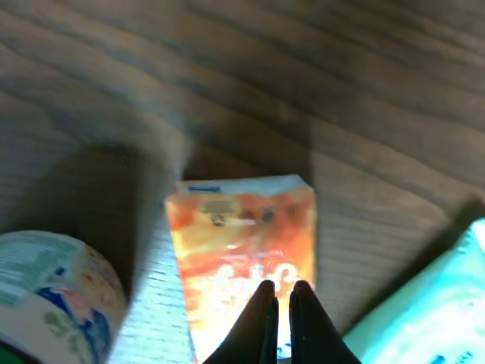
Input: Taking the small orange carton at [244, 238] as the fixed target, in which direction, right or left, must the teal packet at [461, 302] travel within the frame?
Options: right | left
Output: left
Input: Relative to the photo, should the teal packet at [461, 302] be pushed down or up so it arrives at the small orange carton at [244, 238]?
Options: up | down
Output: up
